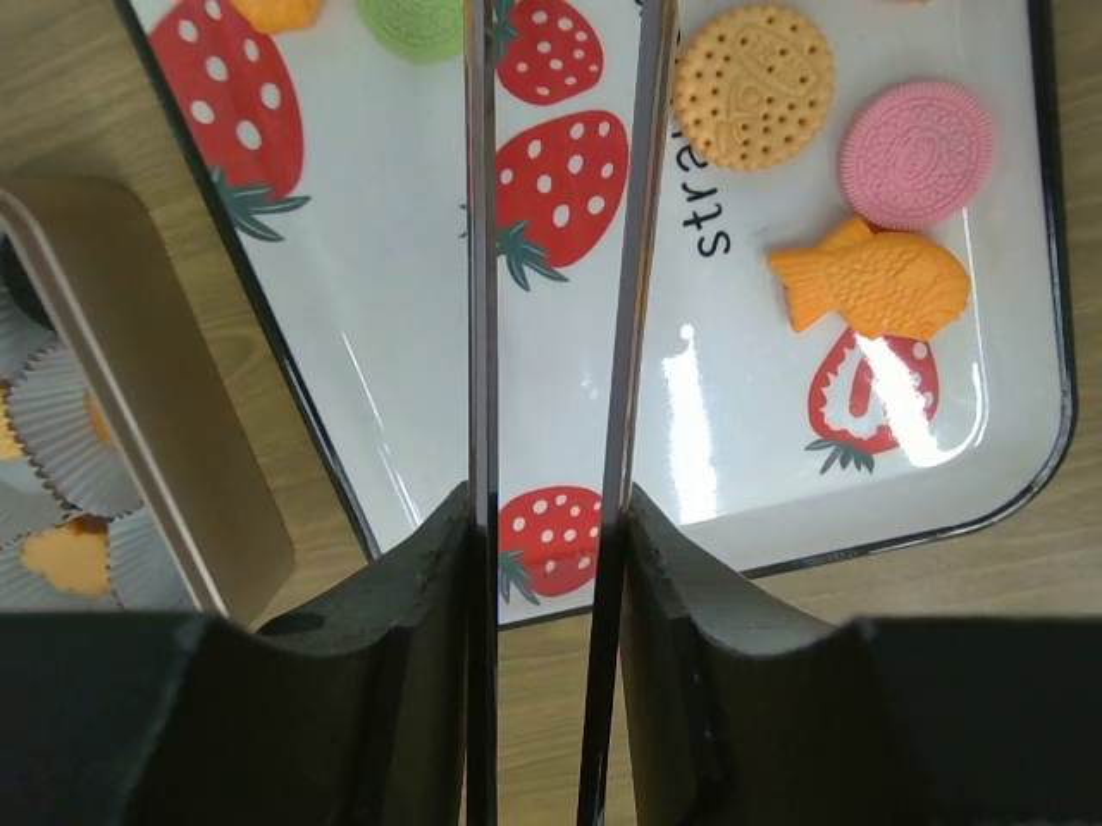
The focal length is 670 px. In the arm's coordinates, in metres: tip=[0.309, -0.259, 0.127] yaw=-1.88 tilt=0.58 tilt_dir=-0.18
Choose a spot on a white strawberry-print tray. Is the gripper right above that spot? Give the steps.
White strawberry-print tray: pixel (817, 446)
Going straight down, the gripper lands at: (575, 377)
Gap right in the picture ≈ 0.091 m
Gap up in the picture ≈ -0.025 m
Picture right, in the arm's axes = (cos(yaw), sin(yaw)) = (cos(-1.88), sin(-1.88)) = (-0.304, -0.953)
Picture up, in the arm's axes = (-sin(yaw), cos(yaw)) = (0.953, -0.304)
Move = gap right * picture right + gap up * picture up = 0.091 * (-0.304, -0.953) + (-0.025) * (0.953, -0.304) = (-0.051, -0.079) m
Goal = tip + move = (0.309, -0.259) + (-0.051, -0.079) = (0.258, -0.338) m
Distance to move = sqrt((-0.051)^2 + (-0.079)^2) = 0.094 m
Lined up (within 0.02 m)? 0.094 >= 0.02, so no
